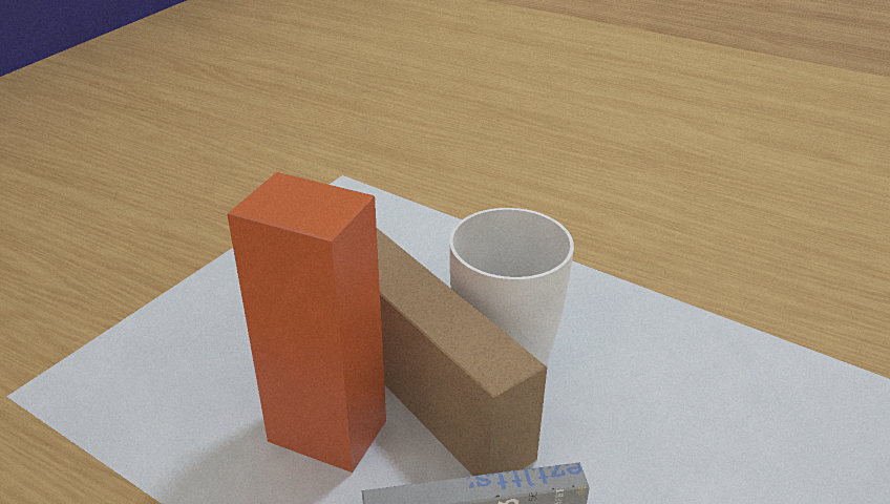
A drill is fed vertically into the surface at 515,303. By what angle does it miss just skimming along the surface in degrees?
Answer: 2
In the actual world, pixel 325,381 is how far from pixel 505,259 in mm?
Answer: 152
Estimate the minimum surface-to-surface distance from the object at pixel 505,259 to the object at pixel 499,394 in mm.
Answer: 6
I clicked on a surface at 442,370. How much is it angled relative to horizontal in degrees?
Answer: 90
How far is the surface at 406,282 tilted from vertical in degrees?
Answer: 90
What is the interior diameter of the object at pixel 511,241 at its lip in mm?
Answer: 65
